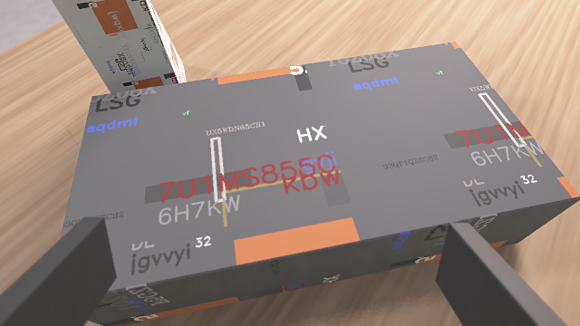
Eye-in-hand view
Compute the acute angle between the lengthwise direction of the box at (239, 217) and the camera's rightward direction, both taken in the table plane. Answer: 11 degrees
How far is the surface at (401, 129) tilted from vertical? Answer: 90 degrees
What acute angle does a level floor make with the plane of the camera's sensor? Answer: 35 degrees
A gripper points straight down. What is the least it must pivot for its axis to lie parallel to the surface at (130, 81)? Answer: 0 degrees
